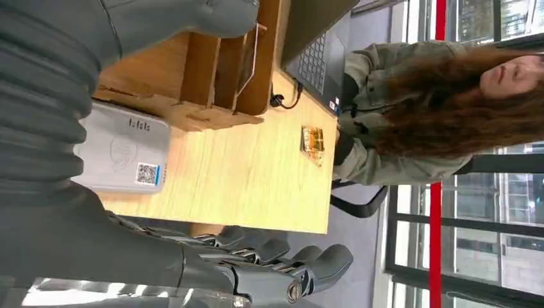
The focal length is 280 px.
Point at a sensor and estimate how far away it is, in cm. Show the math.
Position in the image: (124, 157)
Edge pixels: (113, 190), (132, 111)
Size in the image = sqrt((132 - 113)^2 + (190 - 111)^2) = 81 px
Actual size: about 8.1 cm
Depth = focal length * actual size / size in the image = 280 * 8.1 / 81 = 28.0 cm
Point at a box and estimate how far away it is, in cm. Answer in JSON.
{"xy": [212, 71], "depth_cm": 26.8}
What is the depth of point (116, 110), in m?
0.269
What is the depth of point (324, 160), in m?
0.667
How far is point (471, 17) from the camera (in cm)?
320.0
